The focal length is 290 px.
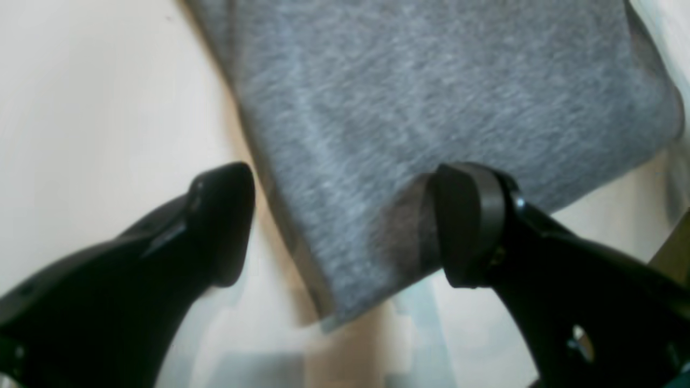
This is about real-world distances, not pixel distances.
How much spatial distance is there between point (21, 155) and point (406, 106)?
0.499ft

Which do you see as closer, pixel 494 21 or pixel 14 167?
pixel 14 167

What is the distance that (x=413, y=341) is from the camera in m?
0.134

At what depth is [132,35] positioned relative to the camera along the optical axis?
123mm

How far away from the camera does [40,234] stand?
109 mm

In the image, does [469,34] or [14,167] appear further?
[469,34]

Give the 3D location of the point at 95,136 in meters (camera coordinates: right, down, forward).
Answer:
(-0.102, -0.024, 0.116)

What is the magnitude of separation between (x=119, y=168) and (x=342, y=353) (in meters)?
0.119

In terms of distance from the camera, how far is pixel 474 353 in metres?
0.140

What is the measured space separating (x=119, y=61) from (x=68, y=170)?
49mm

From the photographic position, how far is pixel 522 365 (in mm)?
144

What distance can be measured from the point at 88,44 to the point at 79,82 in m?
0.017

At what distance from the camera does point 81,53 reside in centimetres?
11.8

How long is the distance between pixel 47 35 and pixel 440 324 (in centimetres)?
20.9

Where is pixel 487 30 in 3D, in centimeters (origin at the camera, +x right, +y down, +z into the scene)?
(7.3, -8.8, 15.5)

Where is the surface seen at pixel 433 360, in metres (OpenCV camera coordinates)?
(0.038, 0.076, 0.135)

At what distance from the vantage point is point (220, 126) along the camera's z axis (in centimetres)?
12.3

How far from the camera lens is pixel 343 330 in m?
0.127

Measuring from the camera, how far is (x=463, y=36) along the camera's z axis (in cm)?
15.0
